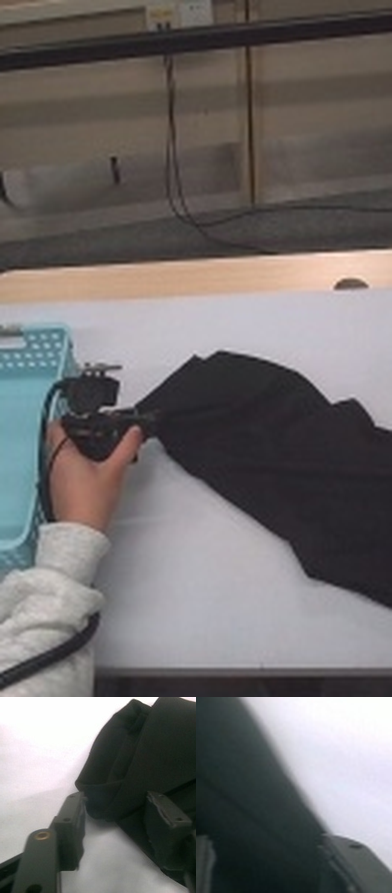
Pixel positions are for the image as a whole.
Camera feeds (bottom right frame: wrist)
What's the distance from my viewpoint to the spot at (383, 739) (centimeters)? 18.7 cm
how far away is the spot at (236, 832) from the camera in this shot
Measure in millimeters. 151 mm
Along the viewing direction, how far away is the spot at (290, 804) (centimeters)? 16.5 cm
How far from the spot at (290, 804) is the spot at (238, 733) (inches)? 1.6 in
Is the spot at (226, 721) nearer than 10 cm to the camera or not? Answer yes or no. no
